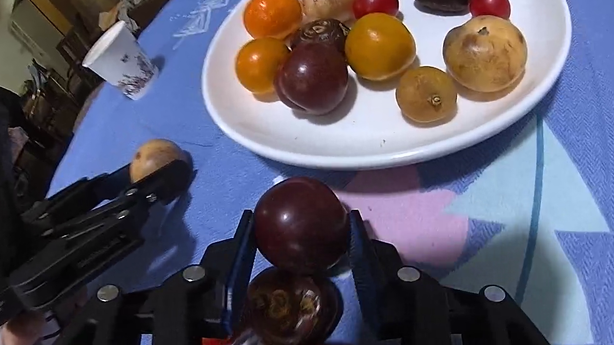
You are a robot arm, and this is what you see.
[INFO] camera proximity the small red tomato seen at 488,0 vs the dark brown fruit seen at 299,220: the dark brown fruit
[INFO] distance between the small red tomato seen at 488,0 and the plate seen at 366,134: 11 cm
